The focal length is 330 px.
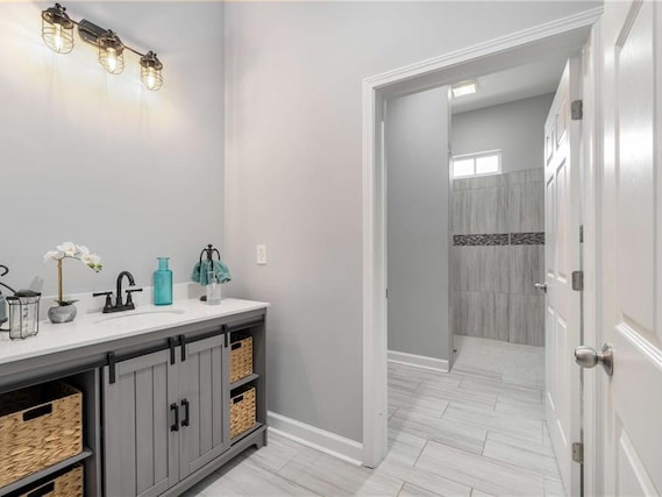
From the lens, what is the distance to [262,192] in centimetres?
225

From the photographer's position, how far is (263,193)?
2240mm

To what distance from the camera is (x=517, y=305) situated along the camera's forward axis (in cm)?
421

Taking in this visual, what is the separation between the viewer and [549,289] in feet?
6.73

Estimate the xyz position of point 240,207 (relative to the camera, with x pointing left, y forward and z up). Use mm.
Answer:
(652, 2372, 293)

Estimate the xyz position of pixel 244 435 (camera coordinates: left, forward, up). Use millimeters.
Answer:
(485, 1861, -1051)

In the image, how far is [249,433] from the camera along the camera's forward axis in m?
1.89

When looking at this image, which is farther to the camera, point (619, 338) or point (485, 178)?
point (485, 178)

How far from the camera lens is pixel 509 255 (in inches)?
169

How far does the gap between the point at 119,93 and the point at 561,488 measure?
3.13m

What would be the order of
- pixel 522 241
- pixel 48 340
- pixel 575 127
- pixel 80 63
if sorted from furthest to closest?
pixel 522 241 → pixel 80 63 → pixel 575 127 → pixel 48 340

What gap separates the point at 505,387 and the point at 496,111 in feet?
11.6

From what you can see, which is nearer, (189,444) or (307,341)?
(189,444)

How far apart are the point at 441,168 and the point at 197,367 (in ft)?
8.89

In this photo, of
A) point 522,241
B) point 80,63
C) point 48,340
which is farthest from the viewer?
point 522,241

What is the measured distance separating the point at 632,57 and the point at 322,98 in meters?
1.58

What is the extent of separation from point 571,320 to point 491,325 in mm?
3119

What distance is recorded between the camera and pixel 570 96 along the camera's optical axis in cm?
147

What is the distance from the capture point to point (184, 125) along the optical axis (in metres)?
2.21

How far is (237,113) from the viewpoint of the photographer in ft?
7.81

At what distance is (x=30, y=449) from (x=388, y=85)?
7.13ft

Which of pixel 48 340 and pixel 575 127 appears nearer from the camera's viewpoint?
pixel 48 340

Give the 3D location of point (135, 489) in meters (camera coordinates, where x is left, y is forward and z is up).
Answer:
(0.80, 1.36, -0.99)
